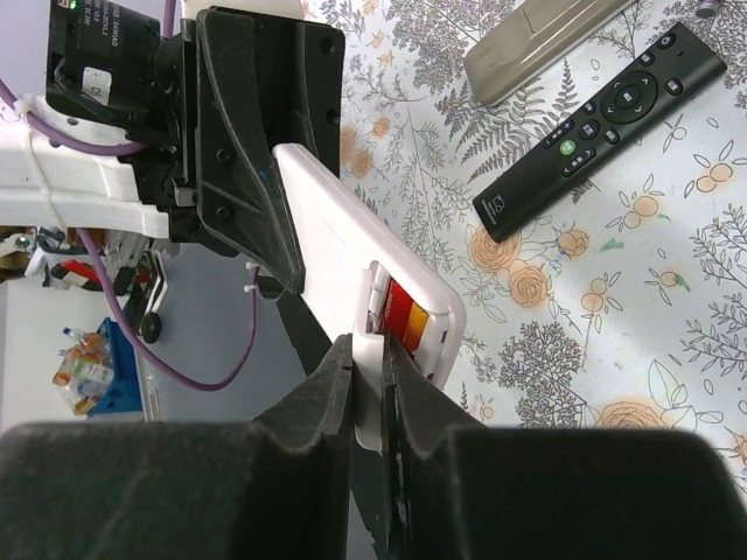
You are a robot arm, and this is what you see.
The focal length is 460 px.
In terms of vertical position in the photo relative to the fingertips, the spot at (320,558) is further down.
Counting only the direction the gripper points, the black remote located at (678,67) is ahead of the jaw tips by 6.3 inches.
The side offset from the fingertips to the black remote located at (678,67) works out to 6.3 inches right.
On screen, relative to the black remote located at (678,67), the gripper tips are lower.
